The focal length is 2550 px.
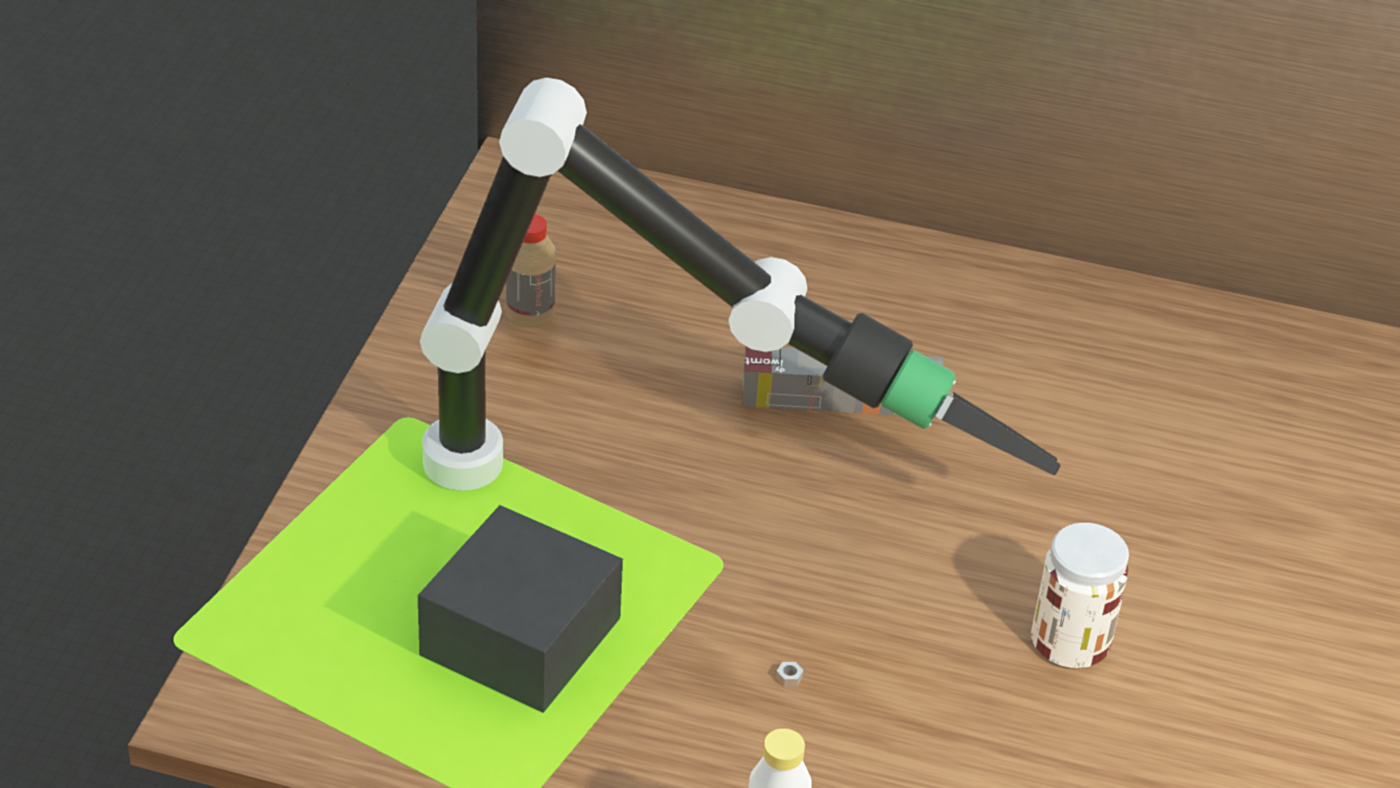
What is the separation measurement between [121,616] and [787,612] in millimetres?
1249

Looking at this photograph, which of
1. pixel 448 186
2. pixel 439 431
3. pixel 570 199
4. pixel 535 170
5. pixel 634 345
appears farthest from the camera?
pixel 448 186

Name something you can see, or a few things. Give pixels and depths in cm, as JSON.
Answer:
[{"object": "bottle", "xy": [533, 279], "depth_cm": 244.4}, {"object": "box", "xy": [520, 607], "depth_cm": 210.0}]

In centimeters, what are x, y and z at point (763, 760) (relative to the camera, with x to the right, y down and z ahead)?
(4.8, 27.7, 192.7)

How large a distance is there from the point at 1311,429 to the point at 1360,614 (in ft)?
0.793

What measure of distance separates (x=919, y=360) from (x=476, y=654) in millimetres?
443

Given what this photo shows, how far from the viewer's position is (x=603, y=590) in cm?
213.5

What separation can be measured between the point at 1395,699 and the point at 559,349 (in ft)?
2.756

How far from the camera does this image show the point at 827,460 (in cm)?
236.3

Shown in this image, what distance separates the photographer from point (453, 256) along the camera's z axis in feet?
8.397

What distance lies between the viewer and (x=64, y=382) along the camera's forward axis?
3.492m

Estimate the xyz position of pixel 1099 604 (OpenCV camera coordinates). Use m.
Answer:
(0.333, 0.176, 2.126)

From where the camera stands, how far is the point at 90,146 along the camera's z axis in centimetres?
389.3

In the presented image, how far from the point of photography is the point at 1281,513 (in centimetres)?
234.1

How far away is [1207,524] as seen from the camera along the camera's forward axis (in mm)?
2325

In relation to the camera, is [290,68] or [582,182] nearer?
[582,182]

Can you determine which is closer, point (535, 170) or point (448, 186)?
point (535, 170)

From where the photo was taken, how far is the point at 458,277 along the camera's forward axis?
216.8 centimetres
